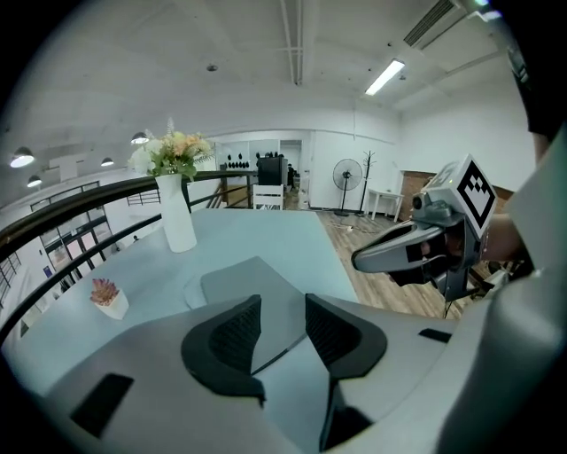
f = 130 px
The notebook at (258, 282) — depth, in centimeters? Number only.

26.5

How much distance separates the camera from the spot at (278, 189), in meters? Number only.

1.528

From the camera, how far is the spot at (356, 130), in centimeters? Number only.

276.6

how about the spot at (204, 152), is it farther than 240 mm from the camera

Yes.

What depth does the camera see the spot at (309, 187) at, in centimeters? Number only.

360.3

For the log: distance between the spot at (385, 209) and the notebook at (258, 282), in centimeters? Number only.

433.0

